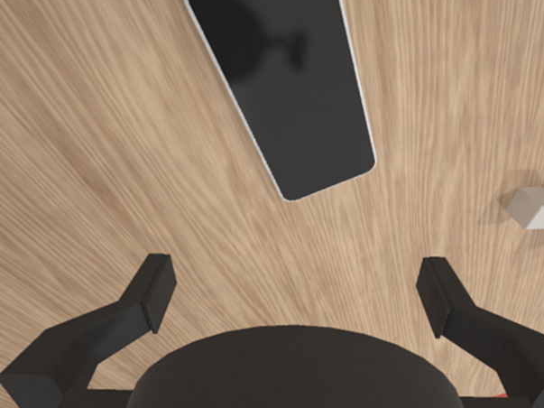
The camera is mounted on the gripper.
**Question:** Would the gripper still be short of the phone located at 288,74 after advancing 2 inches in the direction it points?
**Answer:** Yep.

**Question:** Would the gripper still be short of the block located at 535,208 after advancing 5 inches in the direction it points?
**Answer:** Yep.

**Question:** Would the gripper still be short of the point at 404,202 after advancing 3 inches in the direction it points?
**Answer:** Yep.

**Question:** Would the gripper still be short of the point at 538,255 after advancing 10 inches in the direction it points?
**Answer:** Nope.

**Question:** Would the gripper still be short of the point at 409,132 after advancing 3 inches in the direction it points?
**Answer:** Yep.

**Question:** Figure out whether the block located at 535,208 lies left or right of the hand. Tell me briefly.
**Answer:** To bring the tool in line with the block located at 535,208, nudge it right.

